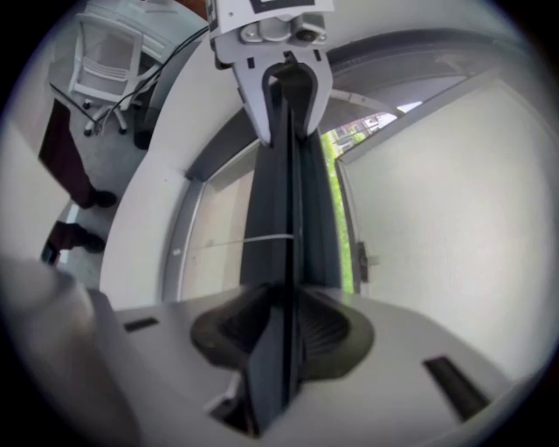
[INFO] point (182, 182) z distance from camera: 0.662 m.
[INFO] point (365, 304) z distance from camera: 0.058 m.
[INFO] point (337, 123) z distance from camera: 0.418 m.
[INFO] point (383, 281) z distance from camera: 0.284 m.
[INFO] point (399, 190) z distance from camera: 0.303 m.
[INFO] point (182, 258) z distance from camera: 0.537 m.
